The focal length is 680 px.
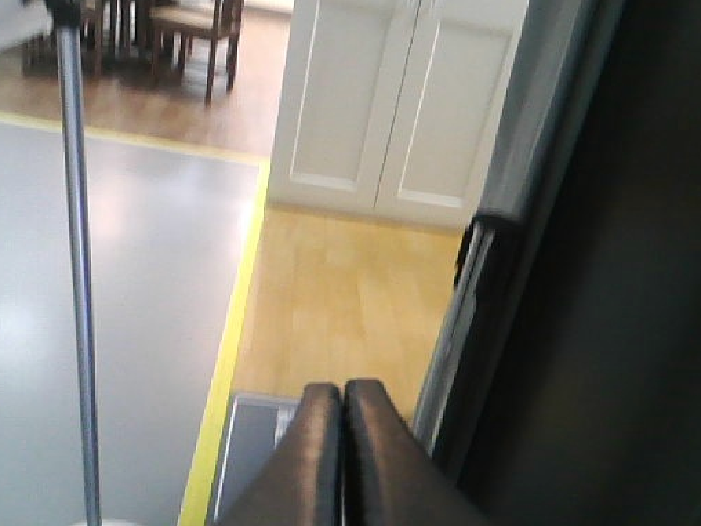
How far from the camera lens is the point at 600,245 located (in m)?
0.913

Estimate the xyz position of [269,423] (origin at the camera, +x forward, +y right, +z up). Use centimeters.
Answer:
(173.3, -20.7, -40.7)

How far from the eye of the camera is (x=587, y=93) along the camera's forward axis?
89.7 cm

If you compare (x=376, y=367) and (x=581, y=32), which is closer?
(x=581, y=32)

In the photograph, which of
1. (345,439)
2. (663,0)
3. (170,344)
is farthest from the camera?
(170,344)

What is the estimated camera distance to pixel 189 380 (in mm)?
1841

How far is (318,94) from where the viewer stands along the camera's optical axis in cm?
287.0

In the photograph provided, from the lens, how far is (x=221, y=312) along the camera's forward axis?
7.148ft

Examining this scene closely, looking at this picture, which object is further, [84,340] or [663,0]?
[84,340]

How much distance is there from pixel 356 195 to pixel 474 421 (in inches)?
77.41

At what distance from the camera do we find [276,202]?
10.062ft

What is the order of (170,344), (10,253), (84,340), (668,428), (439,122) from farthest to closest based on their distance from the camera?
(439,122) > (10,253) > (170,344) > (84,340) > (668,428)

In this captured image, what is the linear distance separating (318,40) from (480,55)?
2.257 feet

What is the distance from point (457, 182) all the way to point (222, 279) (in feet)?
4.173

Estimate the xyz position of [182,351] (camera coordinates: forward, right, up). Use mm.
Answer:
(1957, -484, -254)

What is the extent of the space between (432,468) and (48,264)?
7.845ft

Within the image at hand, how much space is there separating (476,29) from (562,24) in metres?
2.084

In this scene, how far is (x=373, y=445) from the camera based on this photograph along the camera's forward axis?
94 millimetres

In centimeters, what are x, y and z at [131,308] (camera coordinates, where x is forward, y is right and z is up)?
(211.2, -68.1, -14.2)

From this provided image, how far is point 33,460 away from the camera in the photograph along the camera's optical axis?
1497 mm

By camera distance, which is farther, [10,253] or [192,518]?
[10,253]

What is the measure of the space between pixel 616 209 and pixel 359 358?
1.289 meters

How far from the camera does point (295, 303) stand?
232.2cm
